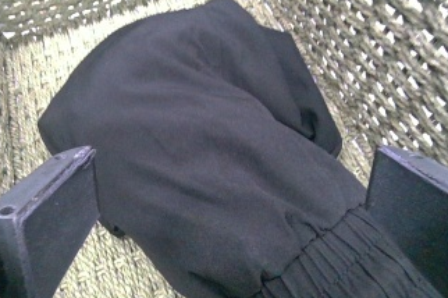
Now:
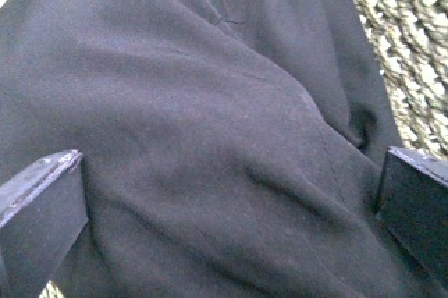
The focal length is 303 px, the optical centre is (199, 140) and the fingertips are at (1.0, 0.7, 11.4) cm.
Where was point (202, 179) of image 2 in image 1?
[203, 157]
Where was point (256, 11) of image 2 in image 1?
[228, 58]
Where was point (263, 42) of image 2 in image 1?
[232, 73]
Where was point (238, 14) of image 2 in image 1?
[216, 61]
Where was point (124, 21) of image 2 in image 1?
[145, 75]
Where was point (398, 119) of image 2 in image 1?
[334, 115]
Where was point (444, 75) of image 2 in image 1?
[356, 78]
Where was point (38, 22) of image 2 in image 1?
[97, 79]
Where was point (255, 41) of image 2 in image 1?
[226, 73]
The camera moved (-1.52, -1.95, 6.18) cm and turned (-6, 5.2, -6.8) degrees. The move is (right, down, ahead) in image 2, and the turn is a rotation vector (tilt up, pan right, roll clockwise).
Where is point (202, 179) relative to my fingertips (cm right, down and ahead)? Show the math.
In image 1: (203, 157)
Lens distortion: small
Without the rotation = (203, 157) rotated by (6, -5.2, 6.8) degrees = (175, 124)
Parallax in y = 124 - 179 = -55 px
Pixels from centre = 124 - 140 = -16 px
Depth = (focal length * move down - pixels from centre * move ahead) / parallax = (303 * (-1.95) - (-16) * 6.18) / (-55) = (-590.85 - (-98.88)) / (-55) = -491.97 / (-55) = 8.9 cm
Right of the camera = (x - centre x) * depth / focal length = (202 - 199) * 8.9 / 303 = 0.1 cm
Down from the camera = (y - centre y) * depth / focal length = (179 - 140) * 8.9 / 303 = 1.1 cm
From the fingertips = (right, down, depth) - fingertips = (0.1, 1.1, 8.9) - (1.0, 0.7, 11.4) = (-0.9, 0.4, -2.5) cm
Would the fingertips close on that exact spot? yes
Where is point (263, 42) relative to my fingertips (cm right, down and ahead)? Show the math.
In image 1: (232, 73)
Lens distortion: small
Without the rotation = (232, 73) rotated by (6, -5.2, 6.8) degrees = (215, 42)
Parallax in x = 215 - 263 = -48 px
Pixels from centre = 215 - 199 = 16 px
Depth = (focal length * move right - pixels from centre * move ahead) / parallax = (303 * (-1.52) - 16 * 6.18) / (-48) = (-460.56 - 98.88) / (-48) = -559.44 / (-48) = 11.7 cm
Right of the camera = (x - centre x) * depth / focal length = (263 - 199) * 11.7 / 303 = 2.5 cm
Down from the camera = (y - centre y) * depth / focal length = (42 - 140) * 11.7 / 303 = -3.8 cm
From the fingertips = (right, down, depth) - fingertips = (2.5, -3.8, 11.7) - (1.0, 0.7, 11.4) = (1.5, -4.5, 0.3) cm
Would the fingertips close on that exact spot? no
